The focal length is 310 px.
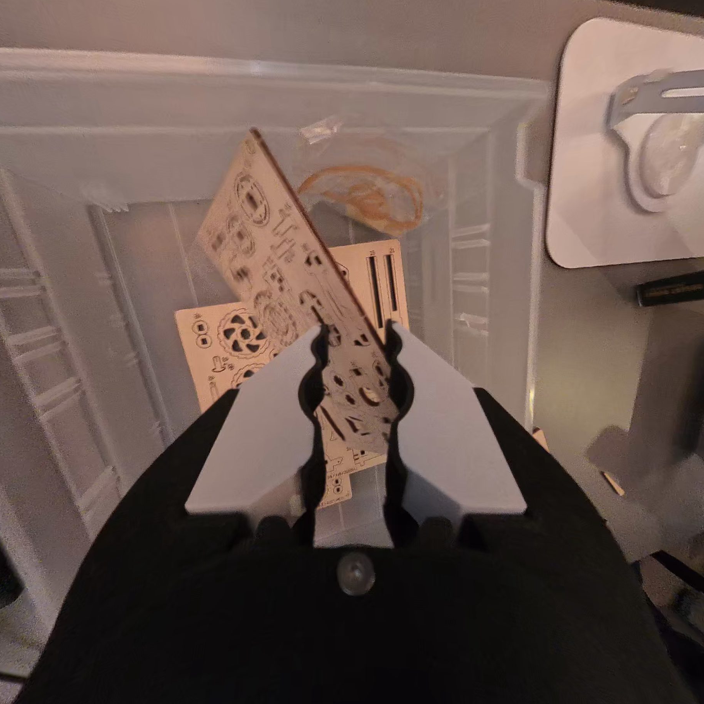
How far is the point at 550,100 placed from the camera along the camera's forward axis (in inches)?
9.08

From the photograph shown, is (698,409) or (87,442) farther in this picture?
(698,409)

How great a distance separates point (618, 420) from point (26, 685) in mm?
445

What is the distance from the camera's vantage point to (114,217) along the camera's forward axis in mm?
175

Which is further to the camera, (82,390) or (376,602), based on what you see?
(82,390)

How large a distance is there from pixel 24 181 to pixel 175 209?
6.2 centimetres

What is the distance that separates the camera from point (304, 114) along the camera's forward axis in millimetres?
113

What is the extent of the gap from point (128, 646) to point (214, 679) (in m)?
0.013

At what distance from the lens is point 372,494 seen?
0.866ft

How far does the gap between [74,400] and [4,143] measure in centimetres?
9.6

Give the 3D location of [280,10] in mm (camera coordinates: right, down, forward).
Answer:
(-39, -186, 175)

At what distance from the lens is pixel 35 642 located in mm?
210

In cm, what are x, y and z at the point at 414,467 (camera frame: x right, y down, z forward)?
(1.4, 2.6, 6.9)

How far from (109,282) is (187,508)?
17.2cm

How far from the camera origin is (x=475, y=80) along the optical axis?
11.0 cm

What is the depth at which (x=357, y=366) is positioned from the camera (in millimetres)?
145

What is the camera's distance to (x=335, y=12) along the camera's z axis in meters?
0.182

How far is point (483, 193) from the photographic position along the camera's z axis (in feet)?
0.495

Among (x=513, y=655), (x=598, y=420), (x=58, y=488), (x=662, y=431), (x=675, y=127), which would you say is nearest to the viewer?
(x=513, y=655)

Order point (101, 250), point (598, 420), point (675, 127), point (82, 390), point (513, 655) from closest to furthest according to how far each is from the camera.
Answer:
point (513, 655)
point (82, 390)
point (101, 250)
point (675, 127)
point (598, 420)

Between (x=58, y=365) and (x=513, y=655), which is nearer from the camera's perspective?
(x=513, y=655)

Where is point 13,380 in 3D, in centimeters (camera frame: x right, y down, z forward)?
(-12.0, 1.0, 11.3)

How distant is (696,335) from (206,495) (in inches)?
19.53
